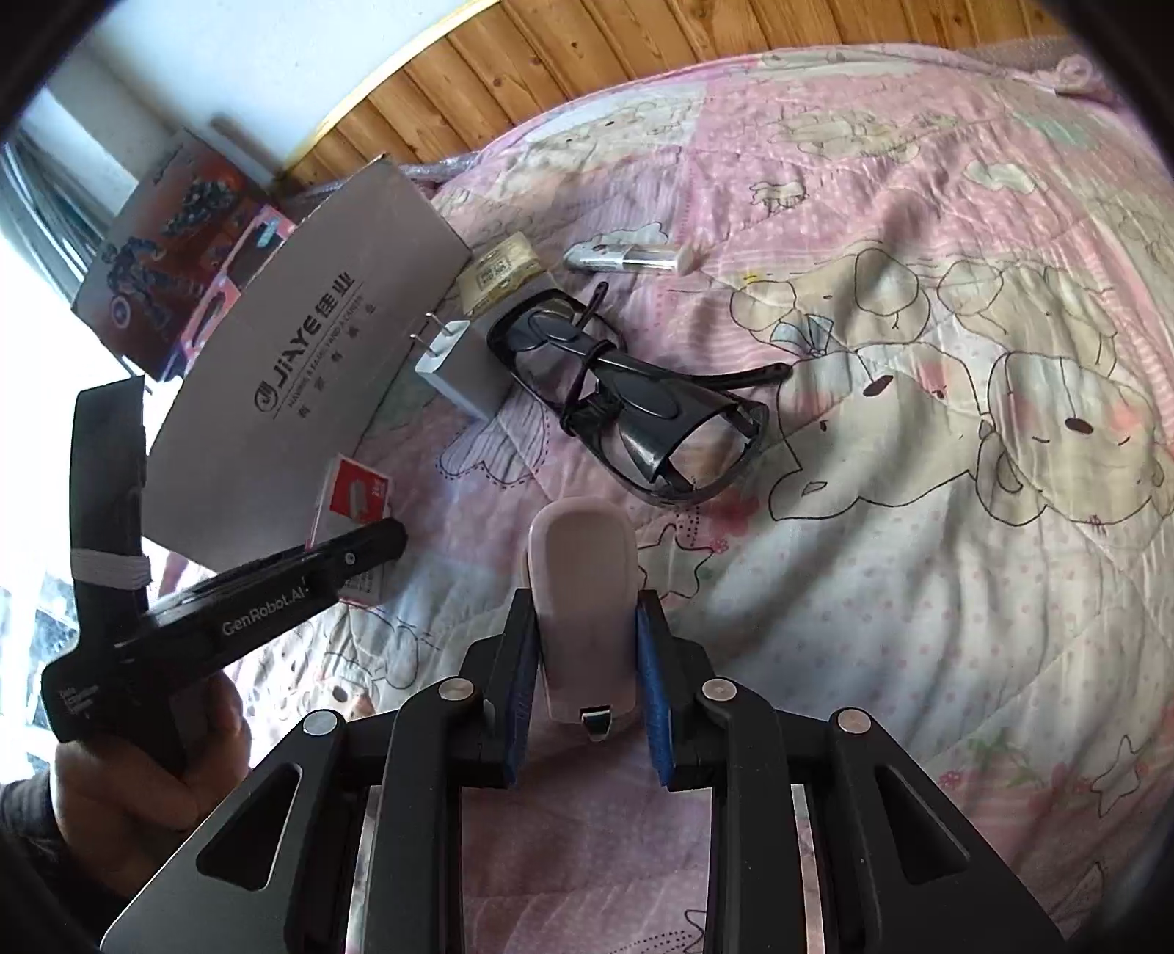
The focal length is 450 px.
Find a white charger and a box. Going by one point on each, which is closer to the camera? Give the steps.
White charger: pixel (458, 362), depth ≈ 19.5 cm
Box: pixel (287, 385), depth ≈ 22.5 cm
Depths: 19.5 < 22.5
Closer: white charger
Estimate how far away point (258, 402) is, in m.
0.210
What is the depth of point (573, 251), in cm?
24.1
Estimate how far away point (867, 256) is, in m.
0.148
